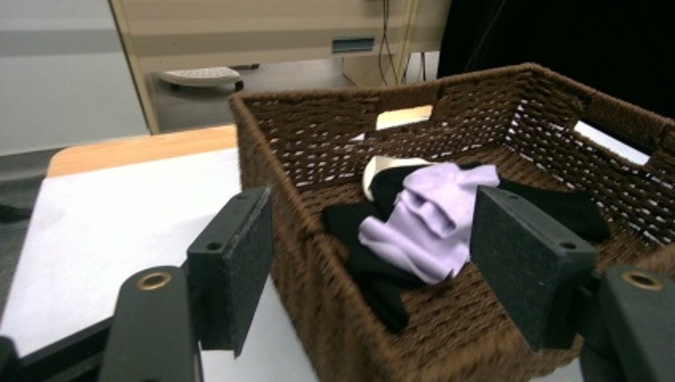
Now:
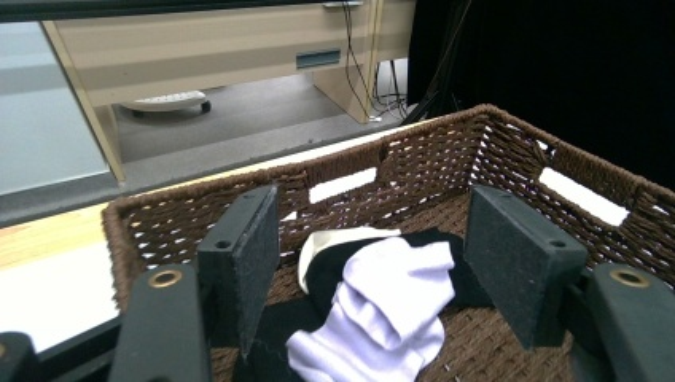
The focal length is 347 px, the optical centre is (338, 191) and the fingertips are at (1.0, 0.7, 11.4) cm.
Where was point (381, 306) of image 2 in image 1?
[439, 204]
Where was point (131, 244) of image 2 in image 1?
[257, 128]
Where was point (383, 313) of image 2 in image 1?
[442, 210]
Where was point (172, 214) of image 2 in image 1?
[274, 113]
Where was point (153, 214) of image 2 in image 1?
[262, 110]
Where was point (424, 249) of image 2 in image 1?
[472, 170]
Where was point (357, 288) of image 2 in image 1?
[418, 192]
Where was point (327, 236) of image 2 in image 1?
[386, 161]
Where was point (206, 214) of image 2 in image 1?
[297, 119]
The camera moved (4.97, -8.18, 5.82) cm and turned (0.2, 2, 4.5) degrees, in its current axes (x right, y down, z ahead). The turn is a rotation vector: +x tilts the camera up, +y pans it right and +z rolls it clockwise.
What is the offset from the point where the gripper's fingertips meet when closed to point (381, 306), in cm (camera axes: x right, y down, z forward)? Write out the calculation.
In image 1: (439, 204)
Lens distortion: small
Without the rotation = (439, 204) rotated by (-0.2, -2, -4.5) degrees = (427, 198)
Parallax in y = 198 - 306 = -108 px
Pixels from centre = 198 - 191 = 7 px
Depth = (focal length * move down - pixels from centre * move ahead) / parallax = (347 * (-8.18) - 7 * 5.82) / (-108) = (-2838.46 - 40.74) / (-108) = -2879.2 / (-108) = 26.7 cm
Right of the camera = (x - centre x) * depth / focal length = (381 - 338) * 26.7 / 347 = 3.3 cm
Down from the camera = (y - centre y) * depth / focal length = (306 - 191) * 26.7 / 347 = 8.8 cm
Offset = (right, down, depth) - fingertips = (3.3, 8.8, 26.7) - (1.0, 0.7, 11.4) = (2.3, 8.1, 15.3) cm
If I closed now, would that point be between the fingertips? no
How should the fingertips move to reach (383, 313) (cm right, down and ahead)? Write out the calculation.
In image 1: (442, 210)
Lens distortion: small
Without the rotation = (442, 210) rotated by (-0.2, -2, -4.5) degrees = (430, 203)
Parallax in y = 203 - 313 = -110 px
Pixels from centre = 203 - 191 = 12 px
Depth = (focal length * move down - pixels from centre * move ahead) / parallax = (347 * (-8.18) - 12 * 5.82) / (-110) = (-2838.46 - 69.84) / (-110) = -2908.3 / (-110) = 26.4 cm
Right of the camera = (x - centre x) * depth / focal length = (383 - 338) * 26.4 / 347 = 3.4 cm
Down from the camera = (y - centre y) * depth / focal length = (313 - 191) * 26.4 / 347 = 9.3 cm
Offset = (right, down, depth) - fingertips = (3.4, 9.3, 26.4) - (1.0, 0.7, 11.4) = (2.4, 8.6, 15.0) cm
If I closed now, would that point be between the fingertips? no
